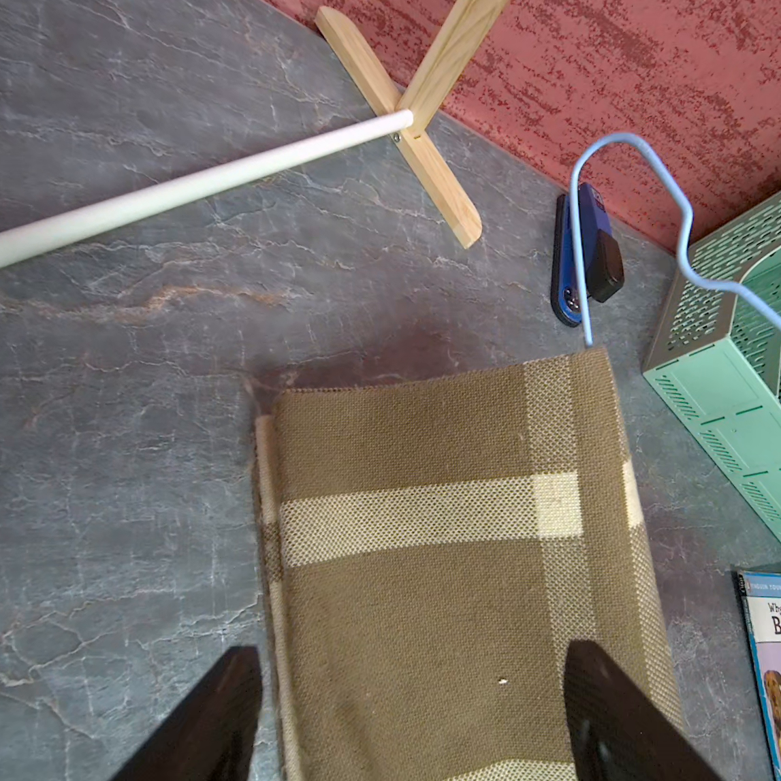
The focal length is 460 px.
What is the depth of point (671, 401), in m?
0.505
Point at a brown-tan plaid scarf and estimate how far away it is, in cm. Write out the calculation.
Pixel: (455, 543)
Edges: (272, 625), (653, 573)
Apparent size = sqrt((653 - 272)^2 + (625 - 573)^2) = 385 px
Real size ≈ 18.3 cm
Distance = focal length * real size / apparent size = 460 * 18.3 / 385 = 21.9 cm
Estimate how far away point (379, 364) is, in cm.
33.1
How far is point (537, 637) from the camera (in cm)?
19.6
